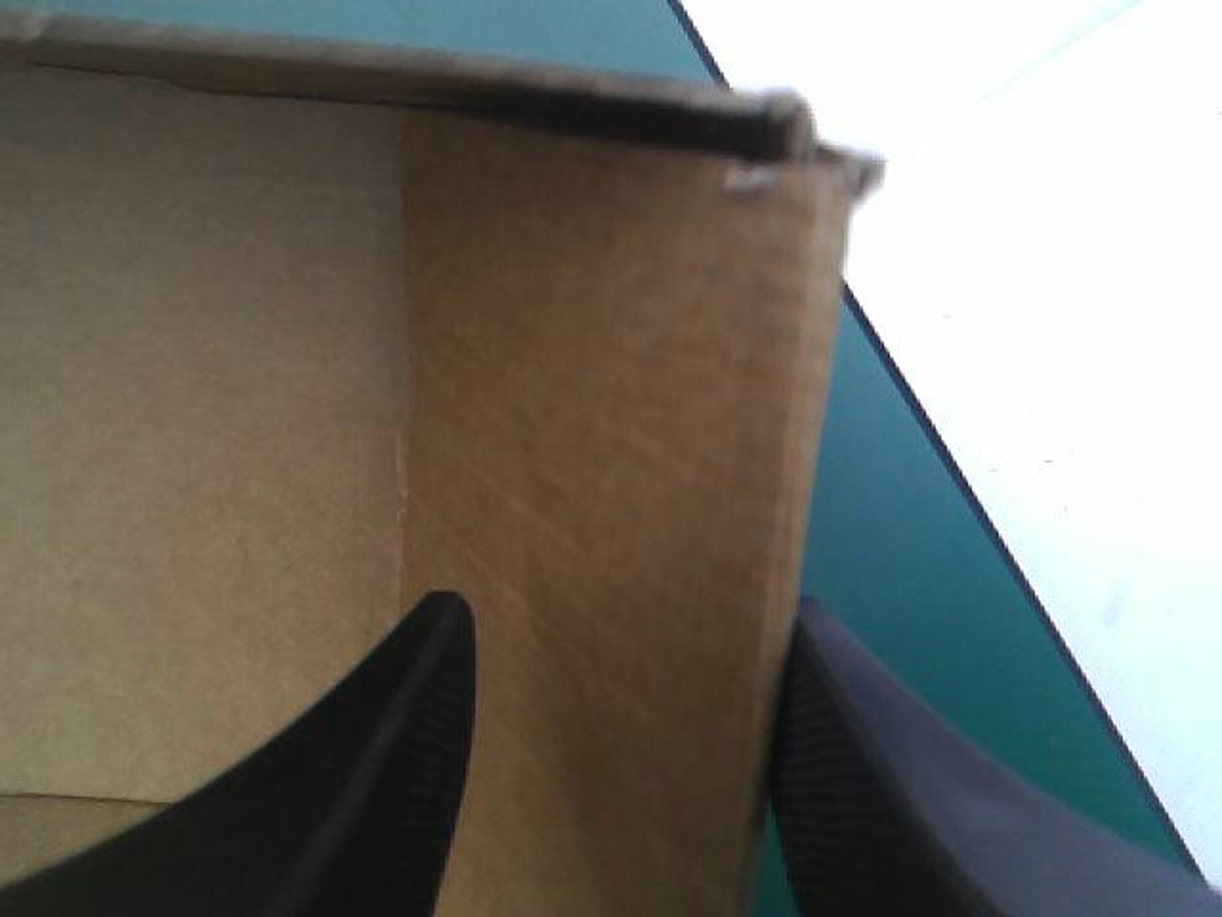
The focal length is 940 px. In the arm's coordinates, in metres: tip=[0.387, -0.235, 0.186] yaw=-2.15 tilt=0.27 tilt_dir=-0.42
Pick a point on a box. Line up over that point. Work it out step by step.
Box: pixel (375, 325)
Going straight down, the gripper lands at: (619, 653)
Gap right in the picture ≈ -0.053 m
Gap up in the picture ≈ 0.043 m
Picture right, in the arm's axes = (cos(yaw), sin(yaw)) = (cos(-2.15), sin(-2.15)) = (-0.547, -0.837)
Picture up, in the arm's axes = (-sin(yaw), cos(yaw)) = (0.837, -0.547)
Move = gap right × picture right + gap up × picture up = -0.053 × (-0.547, -0.837) + 0.043 × (0.837, -0.547) = (0.065, 0.021) m
Target = tip + move = (0.387, -0.235) + (0.065, 0.021) = (0.452, -0.214) m
Distance to move = √(0.065² + 0.021²) = 0.068 m
Already lined up (within 0.02 m)? 0.068 ≥ 0.02, so no
